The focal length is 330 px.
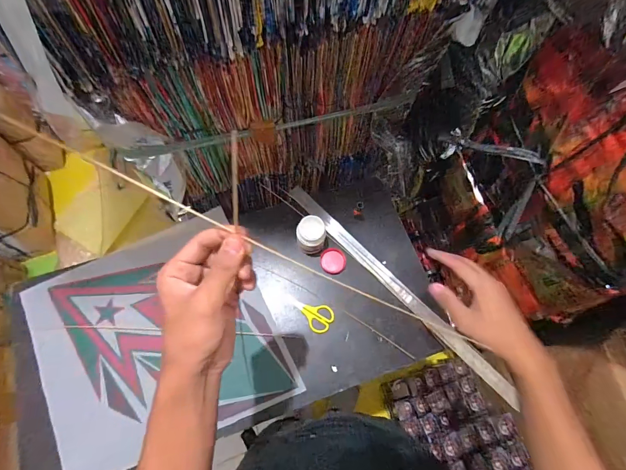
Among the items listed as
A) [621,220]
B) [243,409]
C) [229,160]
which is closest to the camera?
[621,220]

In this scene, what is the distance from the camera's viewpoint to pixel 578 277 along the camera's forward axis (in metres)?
0.53

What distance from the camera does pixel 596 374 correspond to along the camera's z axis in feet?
2.27

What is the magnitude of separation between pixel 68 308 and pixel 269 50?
610 mm

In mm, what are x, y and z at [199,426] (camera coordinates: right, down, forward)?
(-98, 165, 281)

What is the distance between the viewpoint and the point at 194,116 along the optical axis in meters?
0.57

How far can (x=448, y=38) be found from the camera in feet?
1.84

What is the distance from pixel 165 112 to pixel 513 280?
748 millimetres

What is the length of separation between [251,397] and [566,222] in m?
0.60

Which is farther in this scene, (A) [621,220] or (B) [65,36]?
(A) [621,220]

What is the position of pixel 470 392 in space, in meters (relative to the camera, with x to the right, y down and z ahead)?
(0.555, 0.555, 1.158)

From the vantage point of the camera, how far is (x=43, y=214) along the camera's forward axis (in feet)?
4.61

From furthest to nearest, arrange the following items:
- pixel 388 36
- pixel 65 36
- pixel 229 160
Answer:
1. pixel 229 160
2. pixel 388 36
3. pixel 65 36

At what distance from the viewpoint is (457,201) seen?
0.80 meters

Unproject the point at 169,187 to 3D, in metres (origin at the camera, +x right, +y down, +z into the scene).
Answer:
(-0.305, -0.101, 0.694)

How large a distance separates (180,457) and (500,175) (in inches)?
26.27

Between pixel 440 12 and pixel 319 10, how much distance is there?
203mm

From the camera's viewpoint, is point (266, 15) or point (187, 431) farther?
point (266, 15)

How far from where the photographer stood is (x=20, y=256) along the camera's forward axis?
1319 mm

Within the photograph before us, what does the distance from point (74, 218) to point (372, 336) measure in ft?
4.55

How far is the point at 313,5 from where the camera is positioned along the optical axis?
44.1cm

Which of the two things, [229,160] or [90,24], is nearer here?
[90,24]

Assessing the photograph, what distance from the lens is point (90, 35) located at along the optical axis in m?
0.38
